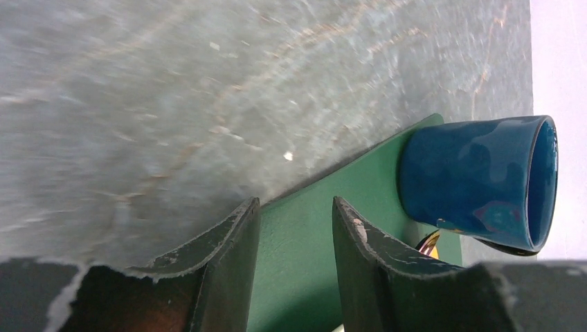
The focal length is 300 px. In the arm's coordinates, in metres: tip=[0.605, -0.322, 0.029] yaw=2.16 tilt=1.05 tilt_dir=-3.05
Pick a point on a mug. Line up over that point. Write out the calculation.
Mug: at (480, 172)
Where the gripper would land: (276, 201)
Offset right in the image ~ 0.132 m
Offset up in the image ~ 0.013 m
Image right, in the arm's axes = (cos(yaw), sin(yaw)) = (cos(2.16), sin(2.16)) = (-0.556, 0.831)
Image up, in the arm's axes = (-sin(yaw), cos(yaw)) = (-0.831, -0.556)
Move = offset right * image right + offset up * image up = 0.132 * (-0.556, 0.831) + 0.013 * (-0.831, -0.556) = (-0.084, 0.102) m
Target = tip + move = (0.605, -0.322) + (-0.084, 0.102) = (0.521, -0.220) m
Length of the move = sqrt((-0.084)**2 + 0.102**2) = 0.132 m
Lined up to begin with (within 0.02 m)? 0.132 >= 0.02, so no
